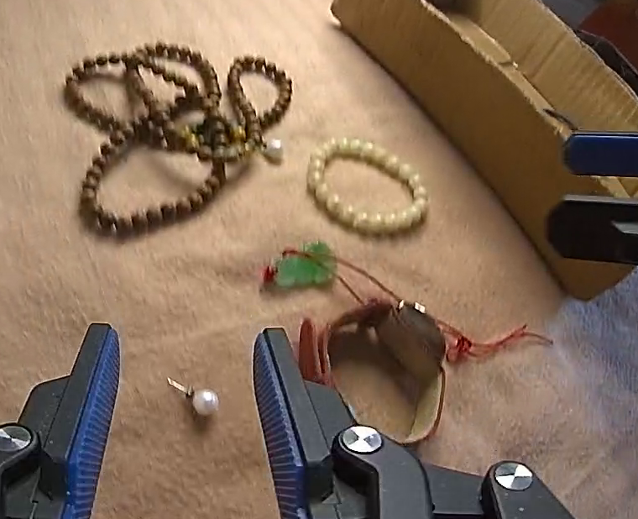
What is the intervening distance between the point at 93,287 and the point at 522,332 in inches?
7.97

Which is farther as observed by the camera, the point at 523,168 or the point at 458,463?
the point at 523,168

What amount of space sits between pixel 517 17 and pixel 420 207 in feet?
0.82

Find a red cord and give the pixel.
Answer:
(500,340)

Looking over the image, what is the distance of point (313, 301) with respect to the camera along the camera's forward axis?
21.0 centimetres

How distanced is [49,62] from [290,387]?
217 millimetres

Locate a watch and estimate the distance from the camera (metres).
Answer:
[391, 352], 0.209 metres

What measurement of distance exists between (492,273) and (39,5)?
0.29 metres

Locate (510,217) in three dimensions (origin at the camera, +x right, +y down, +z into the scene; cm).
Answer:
(11.5, -2.2, 29.1)

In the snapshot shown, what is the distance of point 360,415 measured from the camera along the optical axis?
7.58 inches

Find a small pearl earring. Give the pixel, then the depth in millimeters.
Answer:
(203,400), 164 millimeters

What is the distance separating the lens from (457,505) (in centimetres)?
7.3

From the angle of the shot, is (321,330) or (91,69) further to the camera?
(91,69)

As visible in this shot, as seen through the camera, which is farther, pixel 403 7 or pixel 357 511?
pixel 403 7

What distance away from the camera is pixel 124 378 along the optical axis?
0.16m

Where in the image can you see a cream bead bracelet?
(366, 183)

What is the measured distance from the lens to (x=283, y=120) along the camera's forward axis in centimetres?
26.1

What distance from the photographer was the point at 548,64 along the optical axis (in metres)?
0.38

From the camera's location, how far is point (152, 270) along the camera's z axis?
7.39 inches

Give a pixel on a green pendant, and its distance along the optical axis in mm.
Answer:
[307,268], 215 mm

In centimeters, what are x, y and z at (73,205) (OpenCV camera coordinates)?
(-9.7, -2.1, 18.8)

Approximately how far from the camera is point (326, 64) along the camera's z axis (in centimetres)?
30.3
